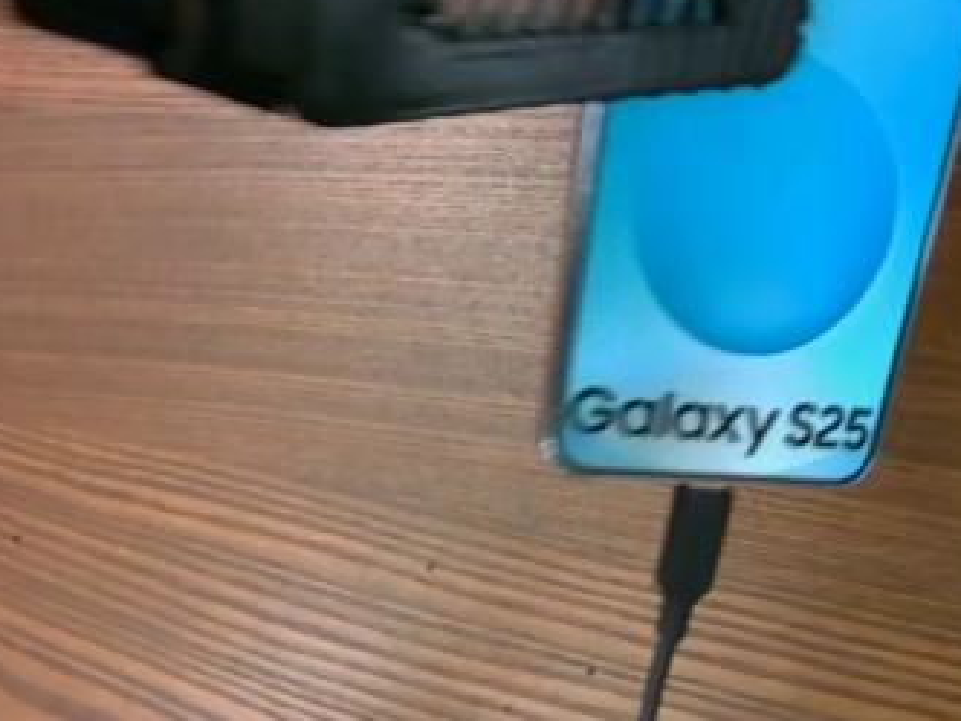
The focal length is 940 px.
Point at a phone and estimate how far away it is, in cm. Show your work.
Location: (759, 192)
Edges: (577, 199), (930, 245)
Apparent size = √((930 - 577)² + (245 - 199)²) = 356 px
Real size ≈ 6.5 cm
Depth = focal length · real size / apparent size = 940 · 6.5 / 356 = 17.2 cm
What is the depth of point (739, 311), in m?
0.164
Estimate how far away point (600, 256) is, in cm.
15.6
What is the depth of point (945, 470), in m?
0.247
